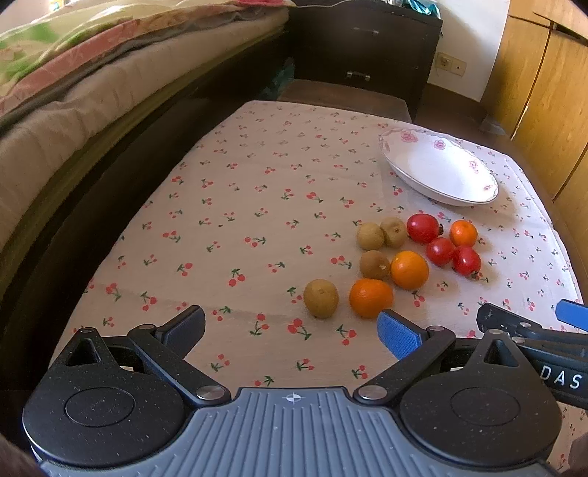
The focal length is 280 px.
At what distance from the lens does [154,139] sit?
29.7cm

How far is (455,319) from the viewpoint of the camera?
0.702 feet

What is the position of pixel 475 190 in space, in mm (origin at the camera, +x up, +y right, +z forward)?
(84, 264, 328)

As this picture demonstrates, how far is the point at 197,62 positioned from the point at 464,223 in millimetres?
456

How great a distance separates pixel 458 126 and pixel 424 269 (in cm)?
129.5

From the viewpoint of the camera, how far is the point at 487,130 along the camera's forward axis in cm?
107.2

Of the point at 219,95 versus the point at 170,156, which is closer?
the point at 170,156

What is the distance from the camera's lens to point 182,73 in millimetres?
333

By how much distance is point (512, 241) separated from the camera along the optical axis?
0.28 m

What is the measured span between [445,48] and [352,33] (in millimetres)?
646

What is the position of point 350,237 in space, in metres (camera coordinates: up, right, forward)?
(0.010, 0.056, 0.269)

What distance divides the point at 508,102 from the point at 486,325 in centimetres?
135.0

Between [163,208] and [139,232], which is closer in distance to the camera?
[139,232]

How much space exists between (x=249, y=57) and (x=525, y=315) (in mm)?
716

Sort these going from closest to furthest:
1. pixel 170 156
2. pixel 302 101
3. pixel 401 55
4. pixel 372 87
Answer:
1. pixel 170 156
2. pixel 302 101
3. pixel 401 55
4. pixel 372 87

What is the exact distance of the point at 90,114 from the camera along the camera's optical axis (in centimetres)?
18.9

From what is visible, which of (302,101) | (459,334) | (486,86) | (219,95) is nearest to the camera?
(459,334)

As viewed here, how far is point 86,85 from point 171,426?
301 mm

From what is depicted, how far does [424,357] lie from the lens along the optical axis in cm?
7.2

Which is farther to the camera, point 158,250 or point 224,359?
point 158,250

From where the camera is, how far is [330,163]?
0.35m

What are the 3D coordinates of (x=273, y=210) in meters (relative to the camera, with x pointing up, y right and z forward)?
(0.039, -0.020, 0.284)

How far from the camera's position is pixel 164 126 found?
0.31m
